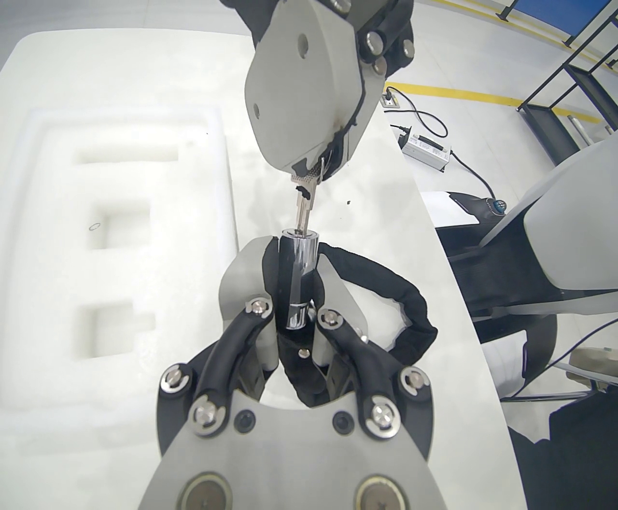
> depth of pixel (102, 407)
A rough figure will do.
6 inches
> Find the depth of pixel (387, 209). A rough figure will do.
13 inches
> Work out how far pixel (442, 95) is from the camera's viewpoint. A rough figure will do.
60 inches
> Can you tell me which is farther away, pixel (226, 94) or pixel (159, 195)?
Pixel (226, 94)
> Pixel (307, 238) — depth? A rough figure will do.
4 inches
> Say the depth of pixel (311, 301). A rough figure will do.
4 inches
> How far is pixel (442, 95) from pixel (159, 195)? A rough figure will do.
81 inches
